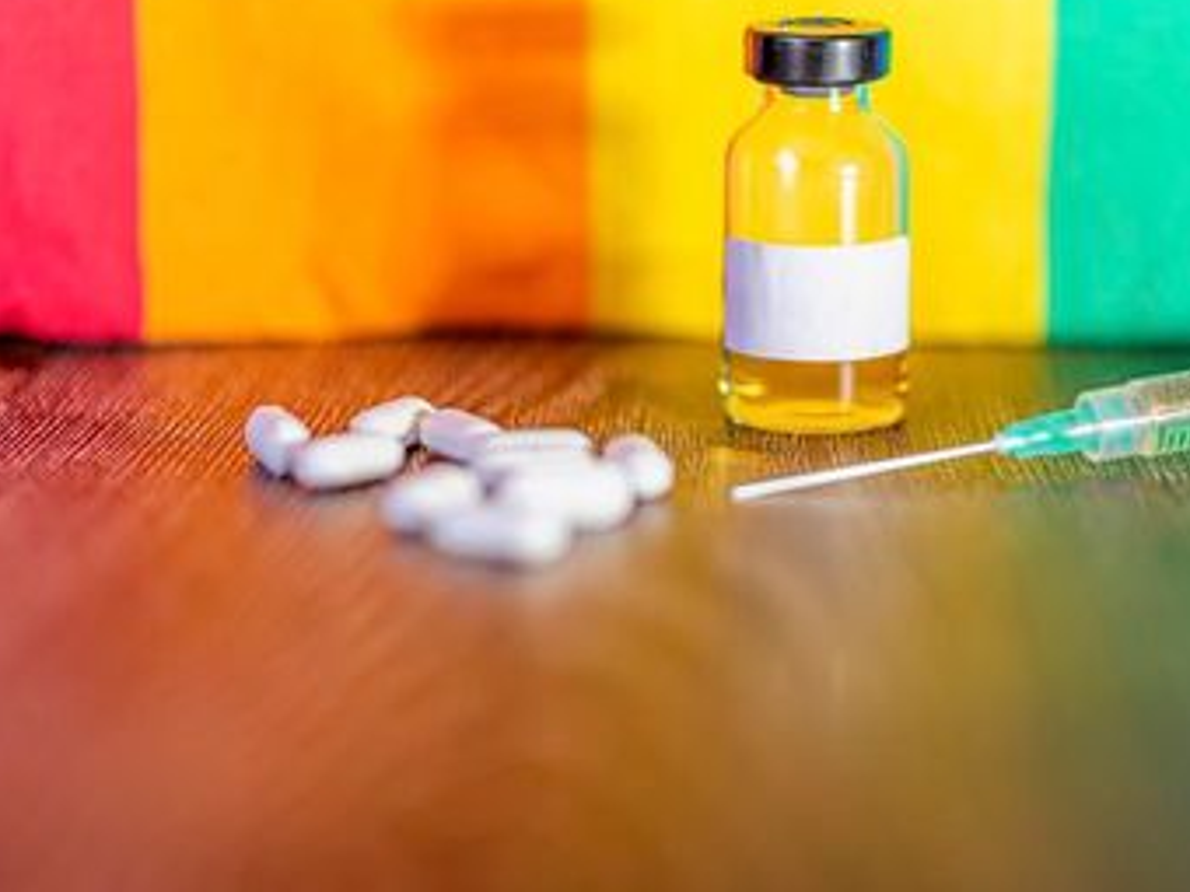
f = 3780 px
[request] How far apart are the vaccine vial at [817, 236] and the pile of pills at [470, 477] in real space, point to point? I need it in millimeters.
[reply] Approx. 72 millimetres.
[request] How far away from the viewer does the syringe needle sit? I need it in millimeters.
[reply] Approx. 495 millimetres.
[request] depth of the pile of pills
I need it in millimeters.
[reply] Approx. 483 millimetres.
[request] I need to know which of the white pill at [502, 536] and point [1118, 225] is farther from the camera.
[reply] Point [1118, 225].
[request] How far is the vaccine vial at [817, 236] from where the picture was taken? I need it in millimeters.
[reply] Approx. 531 millimetres.
[request] Give the 3D distance separating point [985, 456] and the syringe needle at [855, 470]. I need it in millimeters.
[reply] Approx. 22 millimetres.
[request] I want to know how far the black vial cap at [817, 50] is from the camera. I need it in millimeters.
[reply] Approx. 507 millimetres.
